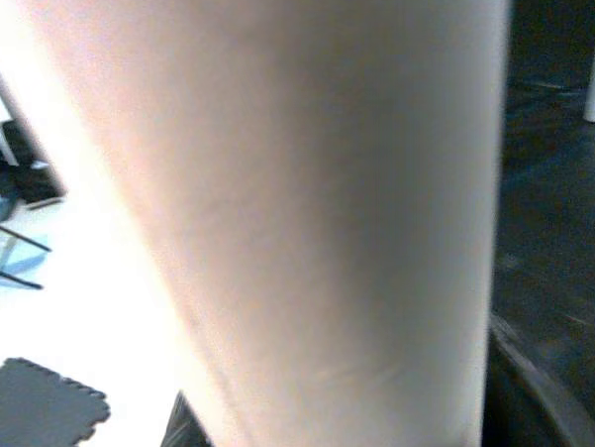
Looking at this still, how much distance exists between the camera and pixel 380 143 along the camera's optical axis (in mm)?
47

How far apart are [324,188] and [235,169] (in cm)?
1.1

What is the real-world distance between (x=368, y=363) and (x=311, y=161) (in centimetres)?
2.9

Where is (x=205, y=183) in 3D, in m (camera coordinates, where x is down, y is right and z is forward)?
(-0.005, -0.011, 0.049)

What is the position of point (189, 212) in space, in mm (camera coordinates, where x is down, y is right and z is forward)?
(-1, -14, 51)

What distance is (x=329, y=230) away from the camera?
0.161 ft

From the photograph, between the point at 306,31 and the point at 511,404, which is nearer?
the point at 306,31

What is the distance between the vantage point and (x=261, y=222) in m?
0.049

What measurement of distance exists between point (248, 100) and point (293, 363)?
0.034 meters

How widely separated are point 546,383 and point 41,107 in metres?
0.085

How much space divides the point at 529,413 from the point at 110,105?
0.073 meters

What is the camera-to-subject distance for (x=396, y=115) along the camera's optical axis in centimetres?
4.7

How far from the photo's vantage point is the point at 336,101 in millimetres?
46

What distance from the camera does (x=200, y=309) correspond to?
57mm

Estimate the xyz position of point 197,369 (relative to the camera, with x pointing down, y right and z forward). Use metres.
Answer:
(0.023, -0.016, 0.063)

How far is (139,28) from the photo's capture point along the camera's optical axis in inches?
1.73

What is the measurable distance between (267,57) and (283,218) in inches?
0.72

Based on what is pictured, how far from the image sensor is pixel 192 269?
0.054m

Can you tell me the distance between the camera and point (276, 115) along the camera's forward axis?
45 mm
